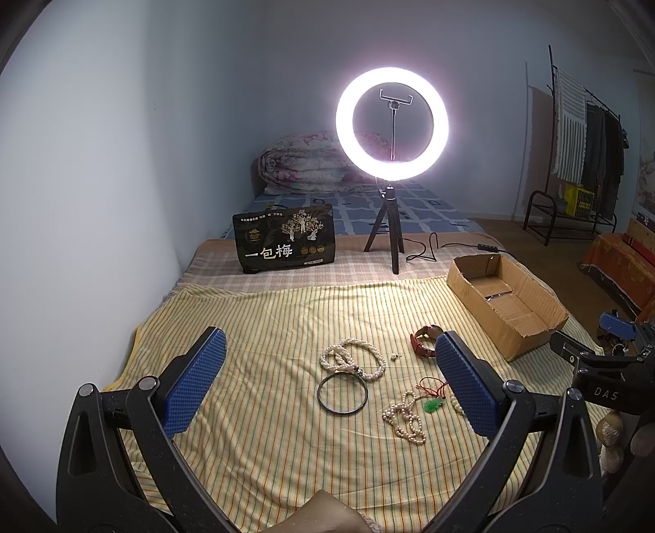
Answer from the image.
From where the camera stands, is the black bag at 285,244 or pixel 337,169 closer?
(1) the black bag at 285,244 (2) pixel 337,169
(1) the black bag at 285,244
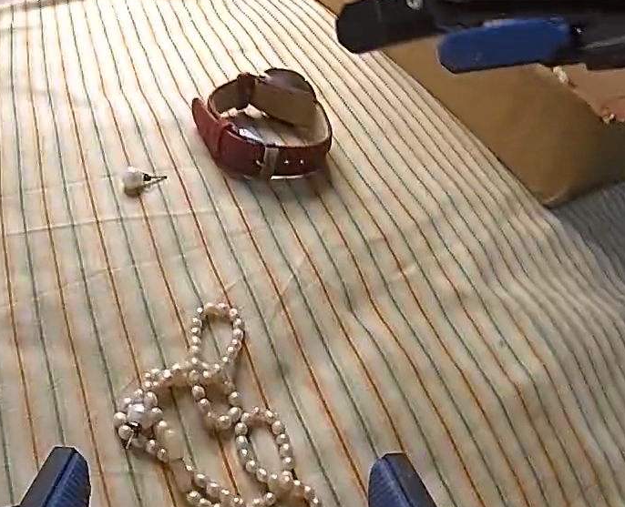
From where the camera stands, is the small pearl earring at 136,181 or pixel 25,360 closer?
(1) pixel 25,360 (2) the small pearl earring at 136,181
(1) pixel 25,360
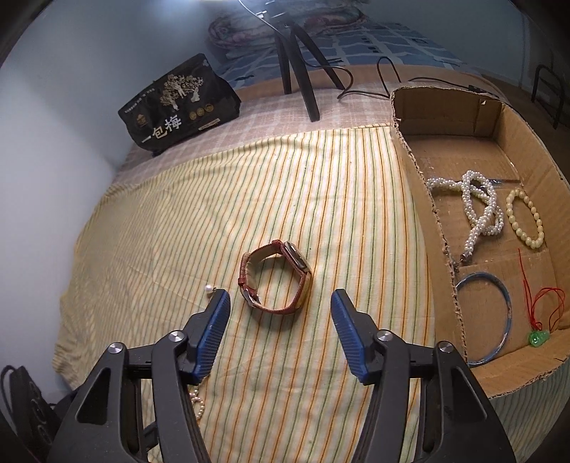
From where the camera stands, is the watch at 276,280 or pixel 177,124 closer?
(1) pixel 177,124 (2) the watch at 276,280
(2) the watch at 276,280
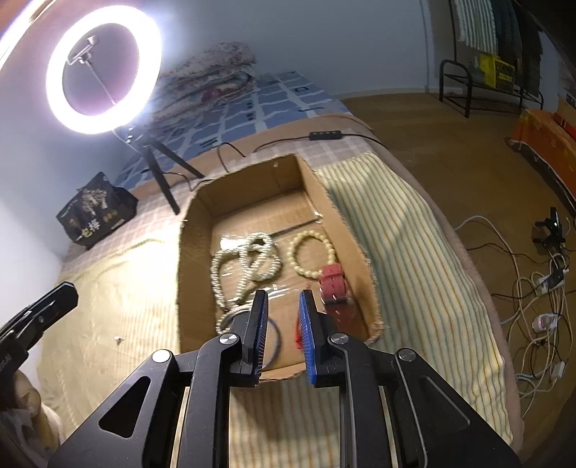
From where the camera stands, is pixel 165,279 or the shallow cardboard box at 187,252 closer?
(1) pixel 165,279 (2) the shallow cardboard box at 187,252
(2) the shallow cardboard box at 187,252
